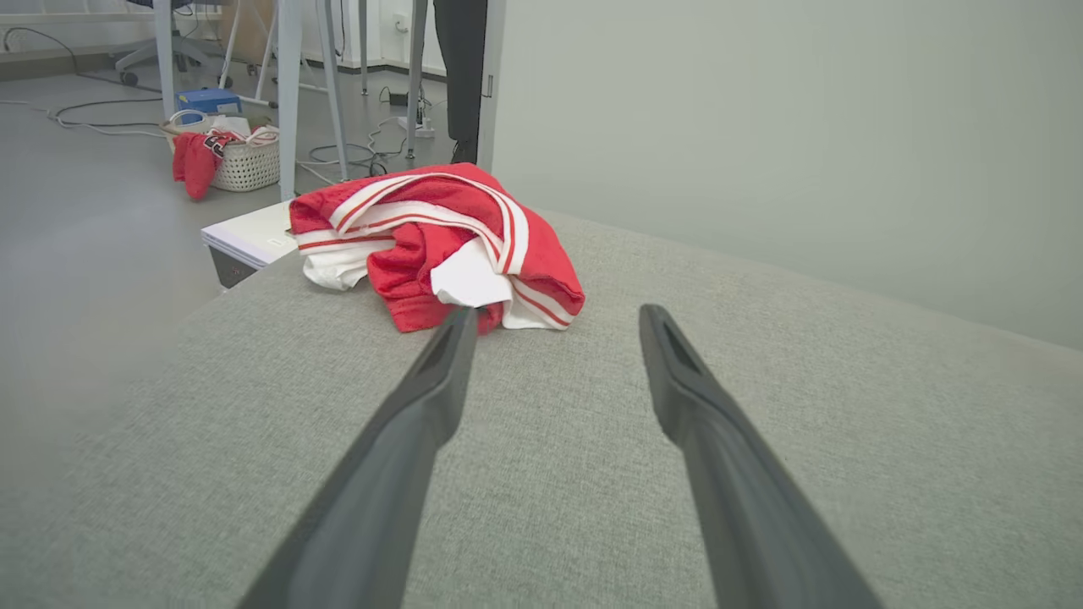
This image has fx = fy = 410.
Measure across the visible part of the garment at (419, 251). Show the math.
Physical size ≈ 19.5 cm
Opposite edges: (304, 258), (560, 243)
Size in pixels = √((560 - 304)² + (258 - 243)²) = 256 px
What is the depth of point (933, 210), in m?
0.574
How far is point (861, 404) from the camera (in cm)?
27.7
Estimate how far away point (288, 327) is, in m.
0.278
